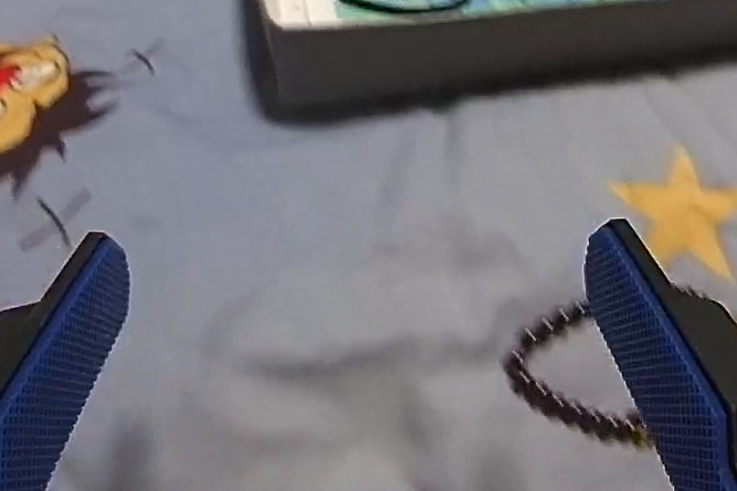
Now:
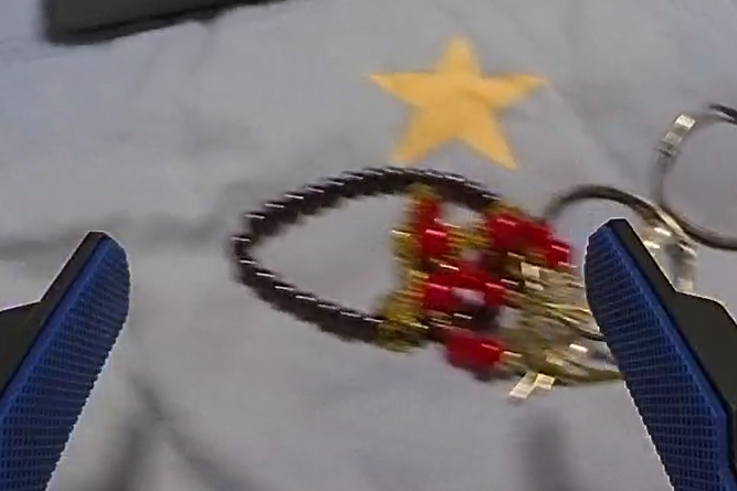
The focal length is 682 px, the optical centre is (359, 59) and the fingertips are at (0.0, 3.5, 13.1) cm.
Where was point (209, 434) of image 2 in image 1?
out of view
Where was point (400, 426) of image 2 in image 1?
out of view
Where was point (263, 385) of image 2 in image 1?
[541, 487]
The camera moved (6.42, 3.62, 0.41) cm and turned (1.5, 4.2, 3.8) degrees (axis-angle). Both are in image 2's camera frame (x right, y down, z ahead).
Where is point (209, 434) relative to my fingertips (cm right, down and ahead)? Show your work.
Same point in image 1: out of view, so can't triangulate
Depth ≈ 12.8 cm
Right of the camera ≈ -3.2 cm
Down from the camera ≈ 8.1 cm
Offset = (right, down, depth) − fingertips = (-3.2, 8.1, 12.8) − (0.0, 3.5, 13.1) = (-3.2, 4.6, -0.3) cm
If I closed now, would that point be between the fingertips? no
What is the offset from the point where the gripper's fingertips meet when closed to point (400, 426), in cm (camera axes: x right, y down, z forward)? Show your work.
Same point in image 1: out of view, so can't triangulate
Depth ≈ 13.4 cm
Right of the camera ≈ 0.9 cm
Down from the camera ≈ 8.1 cm
Offset = (right, down, depth) − fingertips = (0.9, 8.1, 13.4) − (0.0, 3.5, 13.1) = (0.9, 4.6, 0.3) cm
If I closed now, would that point be between the fingertips? no
